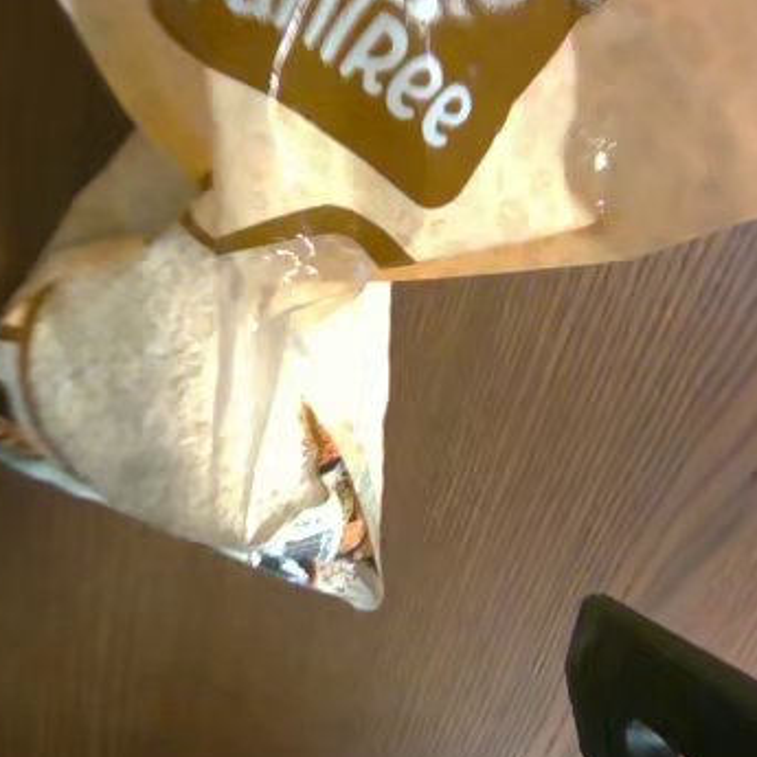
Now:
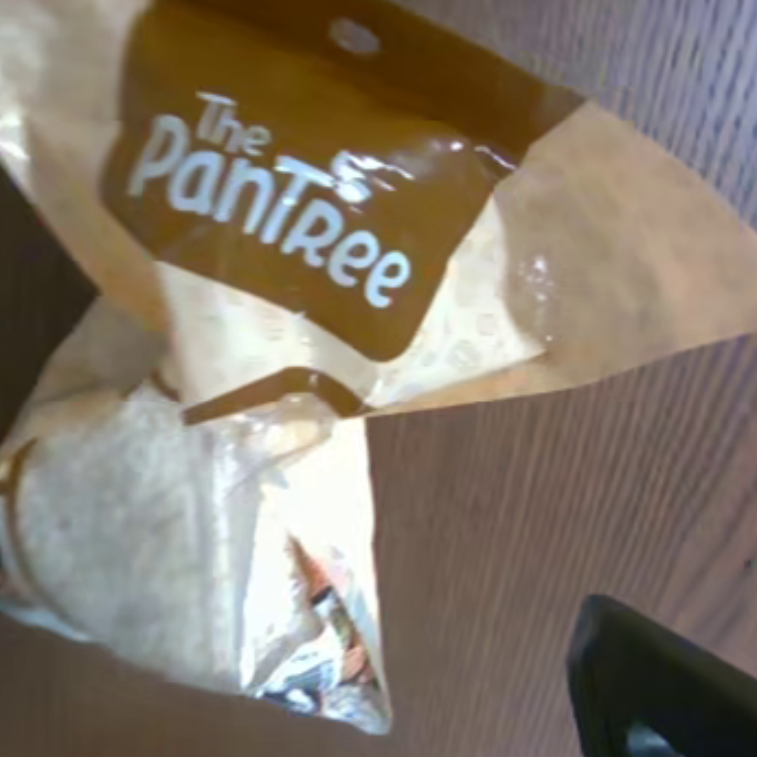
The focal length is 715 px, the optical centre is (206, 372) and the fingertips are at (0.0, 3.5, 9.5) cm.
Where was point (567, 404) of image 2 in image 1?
[600, 297]
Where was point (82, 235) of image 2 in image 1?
[120, 61]
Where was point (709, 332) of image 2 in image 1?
out of view
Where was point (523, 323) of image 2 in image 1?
[577, 186]
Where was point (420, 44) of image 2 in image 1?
out of view
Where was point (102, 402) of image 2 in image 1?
[125, 249]
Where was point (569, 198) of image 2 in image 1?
[653, 43]
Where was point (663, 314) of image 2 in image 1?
[733, 180]
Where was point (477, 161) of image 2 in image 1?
out of view
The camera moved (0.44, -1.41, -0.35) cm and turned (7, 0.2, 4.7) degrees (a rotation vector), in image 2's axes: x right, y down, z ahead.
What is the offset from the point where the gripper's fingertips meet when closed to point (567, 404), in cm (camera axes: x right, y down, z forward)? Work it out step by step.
Same point in image 1: (600, 297)
Lens distortion: small
With the camera's turn undone = (600, 297) rotated by (-7, -0.2, -4.7) degrees = (590, 353)
Shift in y = 353 − 404 = -51 px
Pixels from centre = 353 − 372 = -19 px
Depth = (focal length × move down − pixels from centre × move ahead) / shift = (715 × (-1.41) − (-19) × (-0.35)) / (-51) = (-1008.15 − 6.65) / (-51) = -1014.8 / (-51) = 19.9 cm
Right of the camera = (x − centre x) × depth / focal length = (567 − 206) × 19.9 / 715 = 10.0 cm
Down from the camera = (y − centre y) × depth / focal length = (404 − 372) × 19.9 / 715 = 0.9 cm
Offset = (right, down, depth) − fingertips = (10.0, 0.9, 19.9) − (0.0, 3.5, 9.5) = (10.0, -2.6, 10.4) cm
Is that point where the fingertips would close? no
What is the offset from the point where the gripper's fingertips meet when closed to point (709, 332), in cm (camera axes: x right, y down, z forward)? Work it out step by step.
Same point in image 1: out of view, so can't triangulate
Estimated depth ≈ 11.4 cm
Right of the camera = (x − centre x) × depth / focal length = (709 − 206) × 11.4 / 715 = 8.0 cm
Down from the camera = (y − centre y) × depth / focal length = (332 − 372) × 11.4 / 715 = -0.6 cm
Offset = (right, down, depth) − fingertips = (8.0, -0.6, 11.4) − (0.0, 3.5, 9.5) = (8.0, -4.1, 1.9) cm
Is that point where the fingertips would close? no
